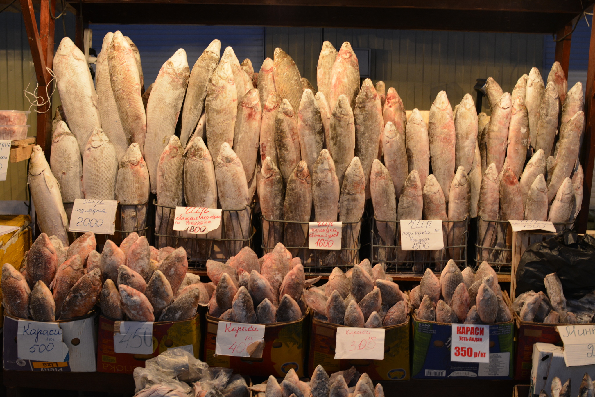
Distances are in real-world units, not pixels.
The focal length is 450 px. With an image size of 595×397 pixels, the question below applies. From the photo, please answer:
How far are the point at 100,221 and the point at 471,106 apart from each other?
1.86m

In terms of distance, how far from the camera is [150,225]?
7.25ft

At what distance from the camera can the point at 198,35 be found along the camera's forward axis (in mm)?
4211

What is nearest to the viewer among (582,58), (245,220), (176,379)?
(176,379)

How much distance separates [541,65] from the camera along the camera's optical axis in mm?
4176

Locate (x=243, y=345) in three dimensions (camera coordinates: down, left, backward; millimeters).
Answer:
(518, 191, -1574)

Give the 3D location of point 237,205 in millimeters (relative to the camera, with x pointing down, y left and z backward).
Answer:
(33, 281, -2084)

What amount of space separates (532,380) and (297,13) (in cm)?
195

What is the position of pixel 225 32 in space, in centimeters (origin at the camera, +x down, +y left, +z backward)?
(-158, 68, -424)

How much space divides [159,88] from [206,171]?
51cm

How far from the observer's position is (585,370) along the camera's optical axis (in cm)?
155

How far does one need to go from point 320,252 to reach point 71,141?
1301 millimetres

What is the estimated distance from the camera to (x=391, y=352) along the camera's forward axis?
162 cm

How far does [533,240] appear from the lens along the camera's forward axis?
2.00 metres

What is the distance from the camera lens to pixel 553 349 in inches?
62.0

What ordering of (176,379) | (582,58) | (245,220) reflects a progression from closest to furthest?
1. (176,379)
2. (245,220)
3. (582,58)

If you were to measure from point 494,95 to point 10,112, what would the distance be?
2.36 meters

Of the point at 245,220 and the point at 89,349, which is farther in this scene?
the point at 245,220

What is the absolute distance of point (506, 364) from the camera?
5.36 ft

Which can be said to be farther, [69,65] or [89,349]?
[69,65]

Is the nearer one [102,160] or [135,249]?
[135,249]

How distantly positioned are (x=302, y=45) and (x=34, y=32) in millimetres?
2545

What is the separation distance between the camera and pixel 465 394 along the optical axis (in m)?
1.66
